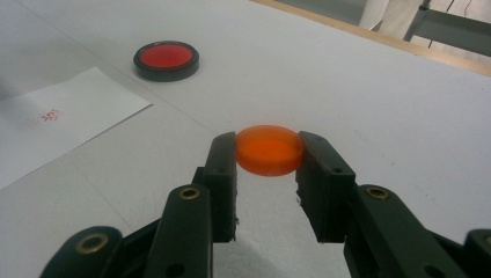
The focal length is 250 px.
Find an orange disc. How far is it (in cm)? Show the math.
Position in the image: (270, 145)
Endpoints: (236, 150), (302, 150)
Size in pixels = 302 − 236 = 66 px
Real size ≈ 2.1 cm
Depth = focal length × real size / size in pixels = 250 × 2.1 / 66 = 8.0 cm
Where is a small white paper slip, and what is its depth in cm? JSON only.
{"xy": [55, 117], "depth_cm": 21.1}
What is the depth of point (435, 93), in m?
0.273
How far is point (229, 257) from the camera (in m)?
0.140
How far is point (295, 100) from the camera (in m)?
0.249
